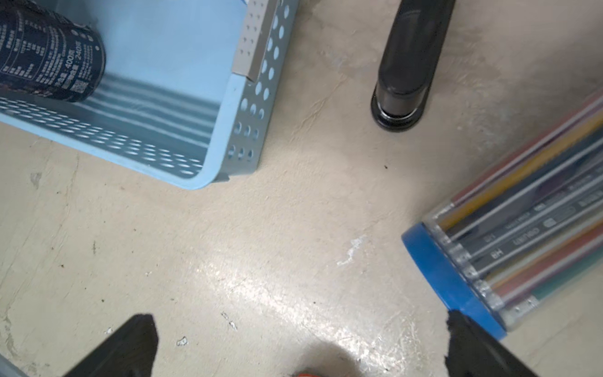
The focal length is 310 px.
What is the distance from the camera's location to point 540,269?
0.154 meters

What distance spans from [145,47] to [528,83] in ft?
1.035

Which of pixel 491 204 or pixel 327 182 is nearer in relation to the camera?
pixel 491 204

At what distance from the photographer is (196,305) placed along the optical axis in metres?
0.272

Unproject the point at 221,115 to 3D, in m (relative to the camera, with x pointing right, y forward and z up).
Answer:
(-0.045, 0.167, 0.038)

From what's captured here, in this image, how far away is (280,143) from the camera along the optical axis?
248 millimetres

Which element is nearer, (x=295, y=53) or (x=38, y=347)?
(x=295, y=53)

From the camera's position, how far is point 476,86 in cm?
20.7

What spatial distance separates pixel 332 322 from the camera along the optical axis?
0.784 ft

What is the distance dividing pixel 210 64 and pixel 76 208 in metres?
0.194

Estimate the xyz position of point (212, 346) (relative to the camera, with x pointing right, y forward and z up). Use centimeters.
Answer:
(-7.5, 26.8, -12.1)

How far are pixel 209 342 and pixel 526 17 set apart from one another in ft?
1.075

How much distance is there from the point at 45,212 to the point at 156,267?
14.7 cm

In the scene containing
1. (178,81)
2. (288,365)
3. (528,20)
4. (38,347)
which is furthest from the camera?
(38,347)

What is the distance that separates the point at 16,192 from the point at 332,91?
356 mm

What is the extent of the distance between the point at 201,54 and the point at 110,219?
171mm

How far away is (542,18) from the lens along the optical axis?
0.640 feet

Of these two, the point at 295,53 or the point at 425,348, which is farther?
the point at 295,53

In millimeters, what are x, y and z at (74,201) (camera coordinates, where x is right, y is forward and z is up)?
(-229, 310, -12)

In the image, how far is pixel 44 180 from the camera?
1.055 feet

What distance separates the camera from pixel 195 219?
0.271 m

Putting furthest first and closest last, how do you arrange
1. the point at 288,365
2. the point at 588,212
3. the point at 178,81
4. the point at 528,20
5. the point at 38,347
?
the point at 38,347 > the point at 178,81 > the point at 288,365 > the point at 528,20 > the point at 588,212

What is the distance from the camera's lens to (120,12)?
0.288 meters
